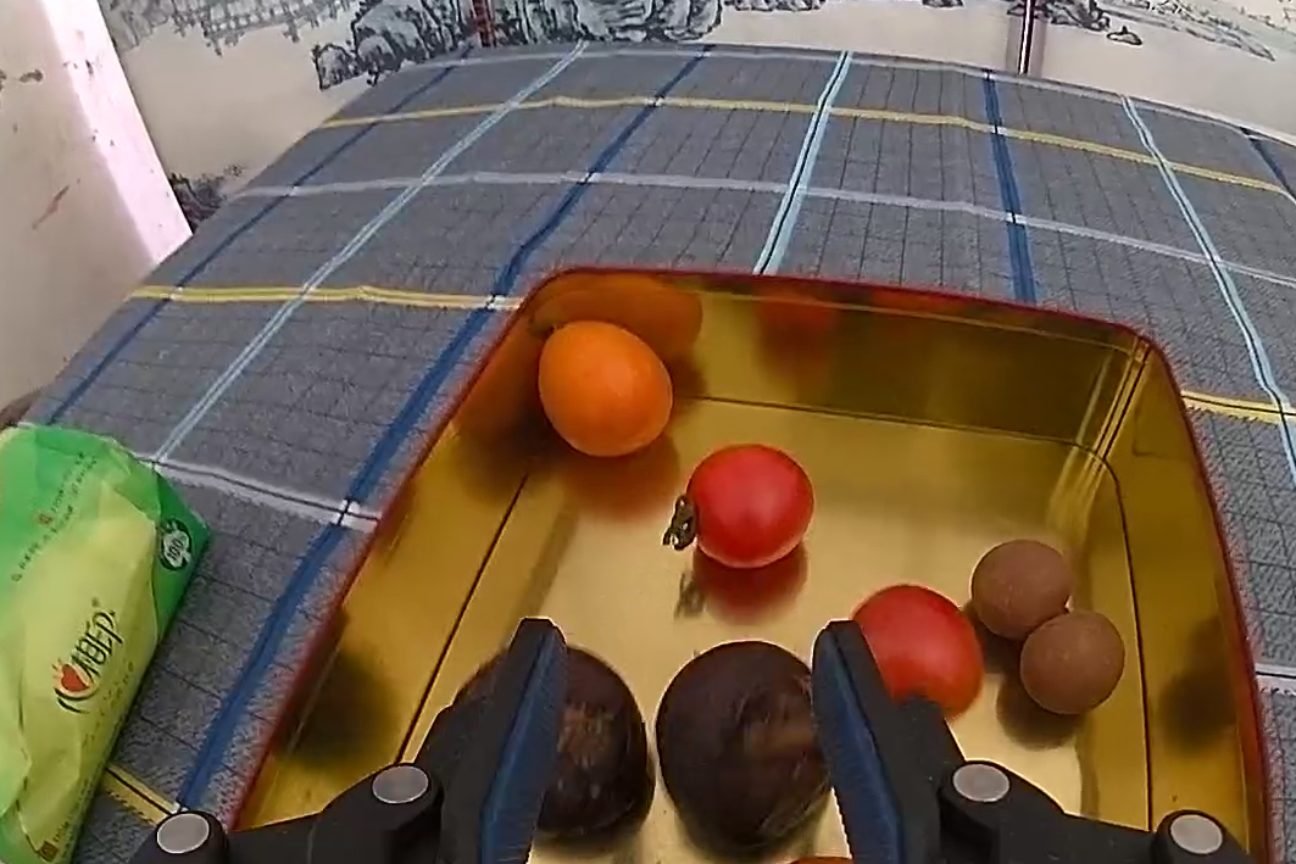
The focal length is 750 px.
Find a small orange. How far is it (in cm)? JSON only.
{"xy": [602, 383], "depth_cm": 20.2}
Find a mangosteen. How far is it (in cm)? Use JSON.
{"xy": [744, 773], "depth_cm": 13.0}
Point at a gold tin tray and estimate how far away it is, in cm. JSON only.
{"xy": [947, 427], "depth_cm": 22.0}
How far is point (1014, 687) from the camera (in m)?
0.162
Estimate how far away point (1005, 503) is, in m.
0.200
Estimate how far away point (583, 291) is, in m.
0.210
